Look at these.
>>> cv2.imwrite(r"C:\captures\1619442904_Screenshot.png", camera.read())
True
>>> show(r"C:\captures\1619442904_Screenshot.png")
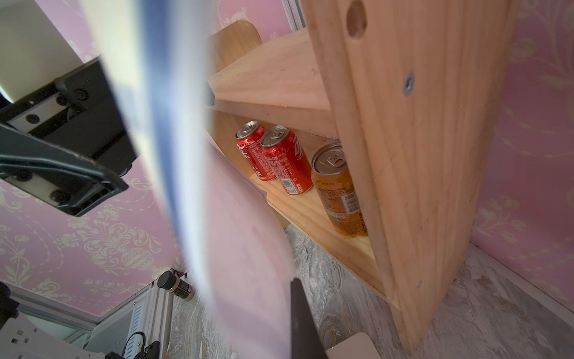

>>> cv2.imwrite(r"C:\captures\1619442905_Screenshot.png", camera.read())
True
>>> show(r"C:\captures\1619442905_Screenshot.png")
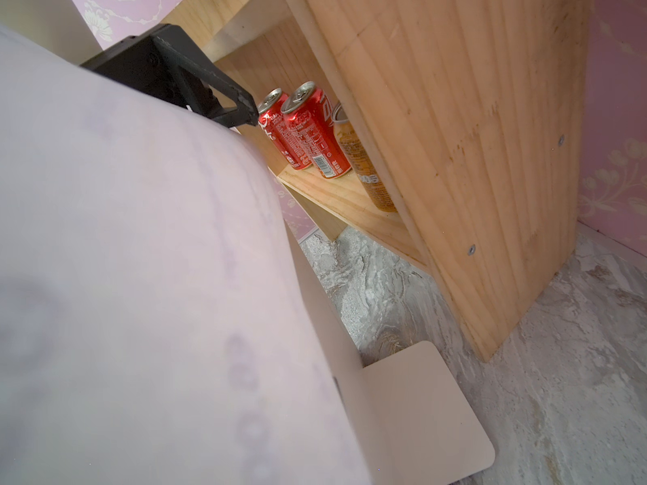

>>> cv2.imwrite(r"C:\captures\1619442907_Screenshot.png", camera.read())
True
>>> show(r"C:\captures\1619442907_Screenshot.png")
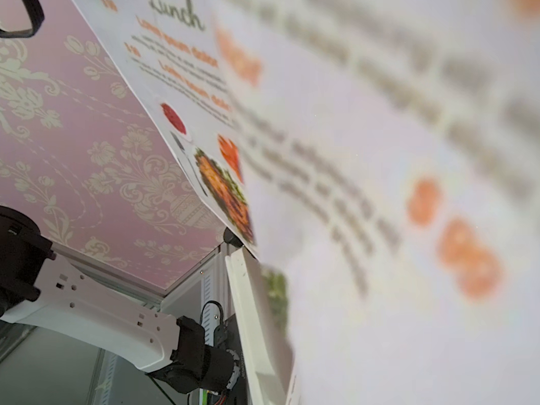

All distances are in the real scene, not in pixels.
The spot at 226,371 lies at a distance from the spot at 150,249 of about 37.9 cm.
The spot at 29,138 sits 66.4 cm from the camera.
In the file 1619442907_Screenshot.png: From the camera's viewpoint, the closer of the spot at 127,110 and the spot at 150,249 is the spot at 127,110.
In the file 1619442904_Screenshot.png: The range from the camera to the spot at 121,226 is 59.7 cm.
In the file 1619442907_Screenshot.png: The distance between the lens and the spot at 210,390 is 56.8 cm.
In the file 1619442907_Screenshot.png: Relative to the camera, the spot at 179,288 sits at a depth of 88.7 cm.
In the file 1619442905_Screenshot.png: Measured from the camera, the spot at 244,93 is 16.3 cm away.
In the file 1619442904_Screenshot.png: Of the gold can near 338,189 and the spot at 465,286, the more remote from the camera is the spot at 465,286.
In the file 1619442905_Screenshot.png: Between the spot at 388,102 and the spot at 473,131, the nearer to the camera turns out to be the spot at 388,102.
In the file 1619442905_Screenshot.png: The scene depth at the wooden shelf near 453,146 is 18.1 cm.
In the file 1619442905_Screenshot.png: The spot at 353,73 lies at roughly 12.7 cm from the camera.
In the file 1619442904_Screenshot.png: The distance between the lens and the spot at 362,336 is 37.2 cm.
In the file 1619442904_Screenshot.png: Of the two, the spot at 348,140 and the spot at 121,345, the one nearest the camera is the spot at 348,140.
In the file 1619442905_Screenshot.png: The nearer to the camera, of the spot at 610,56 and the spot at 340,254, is the spot at 610,56.
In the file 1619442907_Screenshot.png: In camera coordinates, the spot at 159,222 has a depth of 80.3 cm.
